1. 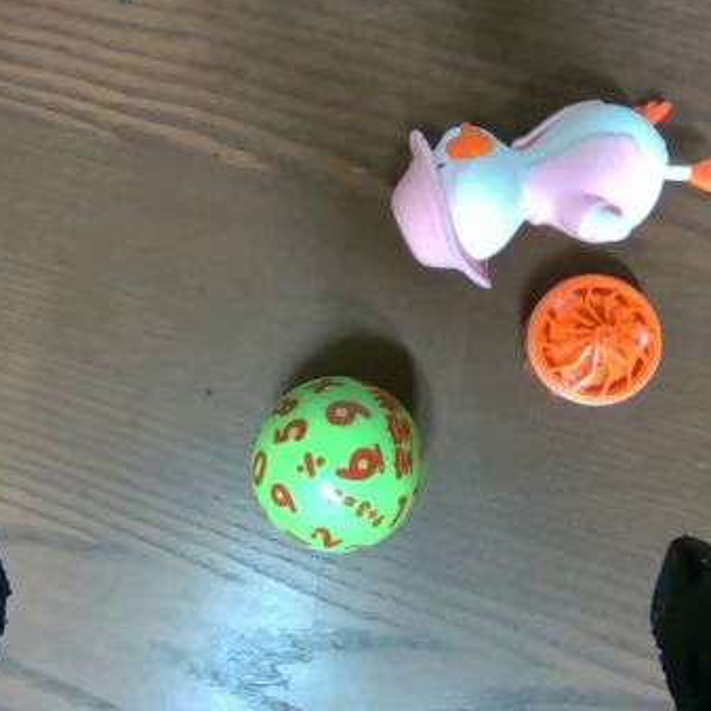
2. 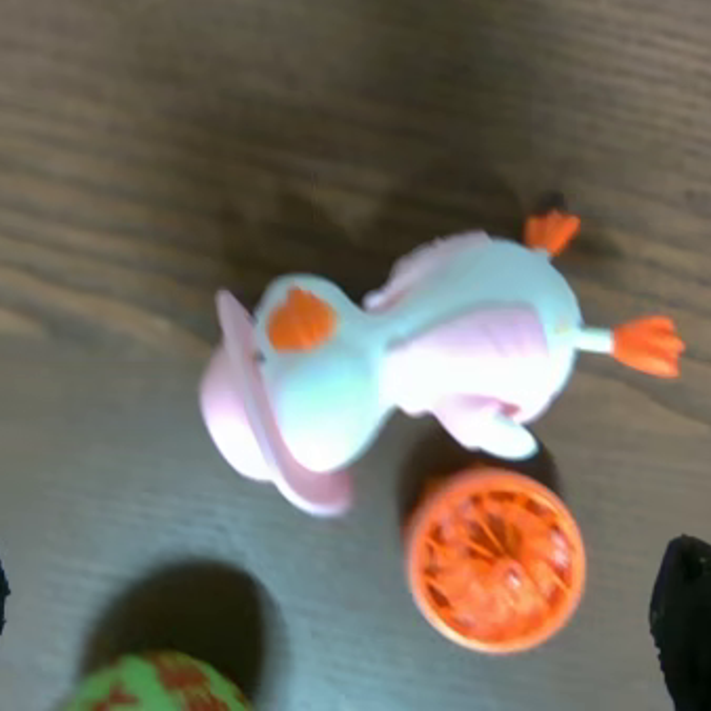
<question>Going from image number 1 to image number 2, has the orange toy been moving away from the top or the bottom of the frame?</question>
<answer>the top</answer>
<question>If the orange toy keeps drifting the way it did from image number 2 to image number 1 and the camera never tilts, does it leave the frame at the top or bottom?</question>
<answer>top</answer>
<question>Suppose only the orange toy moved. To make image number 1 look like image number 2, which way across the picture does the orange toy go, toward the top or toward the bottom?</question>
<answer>toward the bottom</answer>
